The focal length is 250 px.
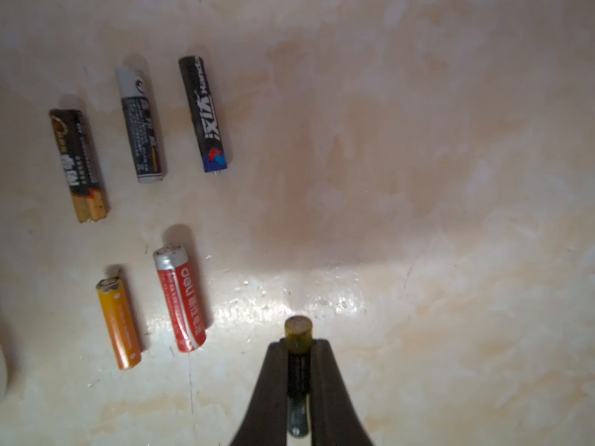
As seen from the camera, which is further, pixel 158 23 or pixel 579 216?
pixel 579 216

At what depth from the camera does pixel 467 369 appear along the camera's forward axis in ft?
0.488

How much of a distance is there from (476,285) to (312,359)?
0.368ft

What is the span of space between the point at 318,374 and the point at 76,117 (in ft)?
0.424

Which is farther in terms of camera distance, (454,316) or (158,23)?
(454,316)

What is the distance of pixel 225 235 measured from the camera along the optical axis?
12.4cm

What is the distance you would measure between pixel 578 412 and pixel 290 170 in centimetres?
23.1

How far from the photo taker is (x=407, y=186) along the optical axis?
123 mm

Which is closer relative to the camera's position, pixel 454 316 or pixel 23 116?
pixel 23 116

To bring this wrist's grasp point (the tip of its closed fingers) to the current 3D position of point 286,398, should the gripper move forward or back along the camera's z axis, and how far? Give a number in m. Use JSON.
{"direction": "back", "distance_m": 0.037}

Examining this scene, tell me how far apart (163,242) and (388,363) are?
138 millimetres

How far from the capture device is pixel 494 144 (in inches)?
4.75

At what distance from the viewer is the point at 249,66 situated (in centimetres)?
10.7

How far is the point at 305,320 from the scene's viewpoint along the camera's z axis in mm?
81

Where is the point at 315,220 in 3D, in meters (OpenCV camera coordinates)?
(0.009, -0.001, 0.124)

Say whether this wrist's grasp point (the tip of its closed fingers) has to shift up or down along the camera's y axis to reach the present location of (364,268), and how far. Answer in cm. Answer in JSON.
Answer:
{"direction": "up", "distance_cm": 2.7}

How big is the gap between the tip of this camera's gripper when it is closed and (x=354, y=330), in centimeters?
5.4

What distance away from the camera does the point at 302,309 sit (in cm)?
13.5

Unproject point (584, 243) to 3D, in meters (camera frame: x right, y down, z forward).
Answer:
(0.155, 0.010, 0.135)

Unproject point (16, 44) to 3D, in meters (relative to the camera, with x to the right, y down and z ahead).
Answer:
(-0.115, -0.068, 0.100)

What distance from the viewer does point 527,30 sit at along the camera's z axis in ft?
0.362

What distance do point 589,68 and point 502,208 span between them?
0.069 metres

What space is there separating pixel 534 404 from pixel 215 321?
0.201m

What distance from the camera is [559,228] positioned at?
0.132m

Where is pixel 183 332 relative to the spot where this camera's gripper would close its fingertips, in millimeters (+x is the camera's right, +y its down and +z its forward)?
(-55, 0, 24)
